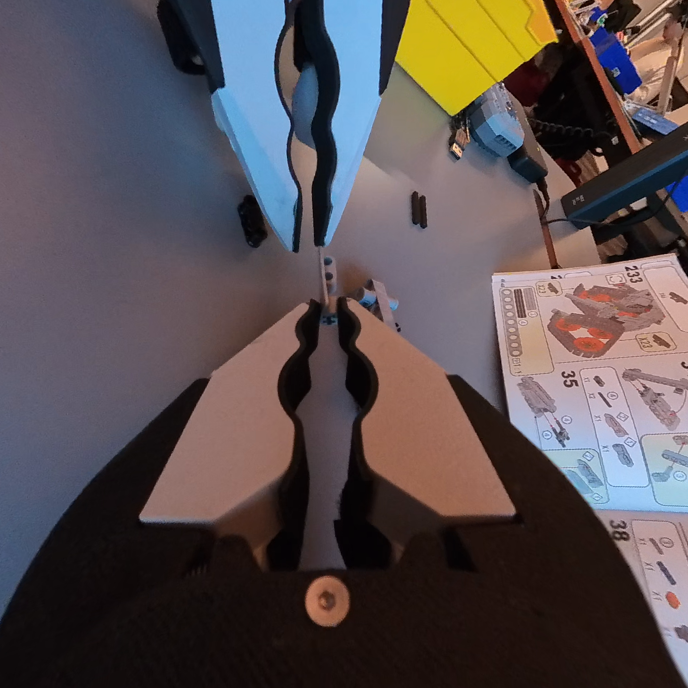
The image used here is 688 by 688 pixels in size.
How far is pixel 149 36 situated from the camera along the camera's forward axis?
0.585 ft

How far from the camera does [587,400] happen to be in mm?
227

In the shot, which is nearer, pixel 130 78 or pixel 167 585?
pixel 167 585

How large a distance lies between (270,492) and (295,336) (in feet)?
0.17

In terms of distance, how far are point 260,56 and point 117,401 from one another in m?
0.12

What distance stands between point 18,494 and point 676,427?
0.28 m

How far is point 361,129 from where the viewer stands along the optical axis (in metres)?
0.15

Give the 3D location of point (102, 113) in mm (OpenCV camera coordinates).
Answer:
(-98, -94, 150)

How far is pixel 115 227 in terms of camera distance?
13.7cm

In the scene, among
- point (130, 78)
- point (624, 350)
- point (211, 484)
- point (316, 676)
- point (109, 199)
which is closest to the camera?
point (316, 676)

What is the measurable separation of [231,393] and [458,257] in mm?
251

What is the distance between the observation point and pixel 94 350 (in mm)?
120

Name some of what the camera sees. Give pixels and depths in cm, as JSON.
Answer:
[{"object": "small black connector", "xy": [251, 222], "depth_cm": 17.1}]

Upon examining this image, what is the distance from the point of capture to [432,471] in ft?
0.24

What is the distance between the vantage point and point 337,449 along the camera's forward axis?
166 mm

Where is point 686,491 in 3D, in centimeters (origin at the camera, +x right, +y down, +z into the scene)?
(17.0, 7.3, 19.6)

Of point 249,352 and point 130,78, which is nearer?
point 249,352

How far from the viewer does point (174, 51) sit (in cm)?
17.1
